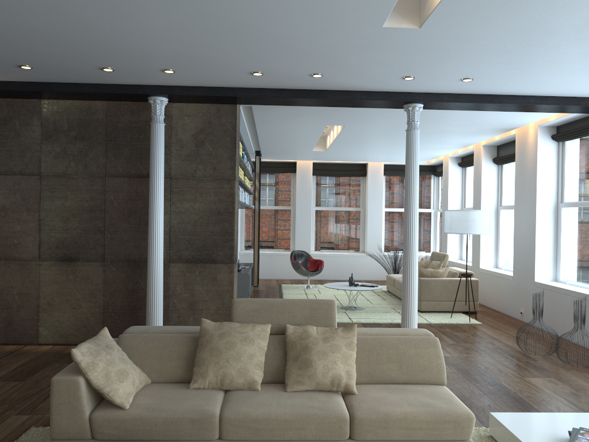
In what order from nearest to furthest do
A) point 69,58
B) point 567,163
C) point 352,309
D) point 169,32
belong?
point 169,32 < point 69,58 < point 567,163 < point 352,309

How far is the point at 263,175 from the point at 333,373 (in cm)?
1013

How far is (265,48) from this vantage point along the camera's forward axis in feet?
14.2

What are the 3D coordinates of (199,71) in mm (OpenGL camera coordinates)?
(-938, 1486, -5058)

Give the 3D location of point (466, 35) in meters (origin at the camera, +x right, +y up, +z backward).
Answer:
(1.34, 1.44, -3.96)

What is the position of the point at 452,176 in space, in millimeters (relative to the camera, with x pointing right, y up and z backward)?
(3580, 1007, -11524)

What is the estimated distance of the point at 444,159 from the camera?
11.8 metres

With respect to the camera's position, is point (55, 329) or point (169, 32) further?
point (55, 329)

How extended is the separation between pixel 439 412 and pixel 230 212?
11.9ft

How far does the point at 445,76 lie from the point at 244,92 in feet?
7.04

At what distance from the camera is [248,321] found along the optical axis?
3757mm

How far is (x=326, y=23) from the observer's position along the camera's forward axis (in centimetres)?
376

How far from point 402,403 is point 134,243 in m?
3.93

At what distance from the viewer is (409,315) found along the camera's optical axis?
19.3 feet

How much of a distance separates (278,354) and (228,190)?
2.86m

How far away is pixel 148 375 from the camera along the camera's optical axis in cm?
355

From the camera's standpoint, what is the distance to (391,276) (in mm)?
10651

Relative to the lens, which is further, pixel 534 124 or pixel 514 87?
pixel 534 124

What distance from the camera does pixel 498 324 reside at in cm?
771

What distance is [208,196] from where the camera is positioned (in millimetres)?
6091

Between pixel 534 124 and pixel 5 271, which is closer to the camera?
pixel 5 271

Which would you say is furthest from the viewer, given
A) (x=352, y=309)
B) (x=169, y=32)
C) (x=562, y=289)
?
(x=352, y=309)

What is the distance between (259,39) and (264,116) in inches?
123
